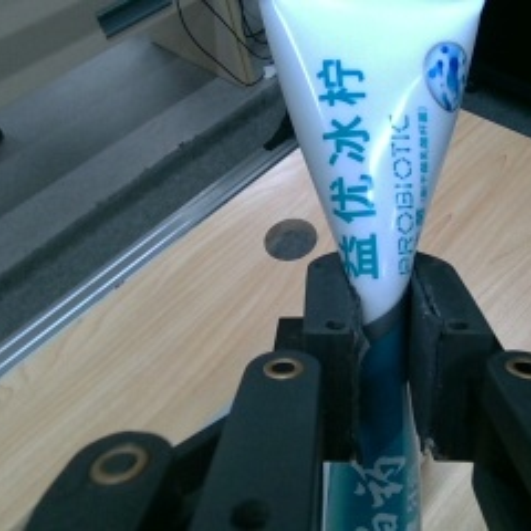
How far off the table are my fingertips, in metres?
0.24 metres
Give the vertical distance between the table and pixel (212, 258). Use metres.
0.00 metres
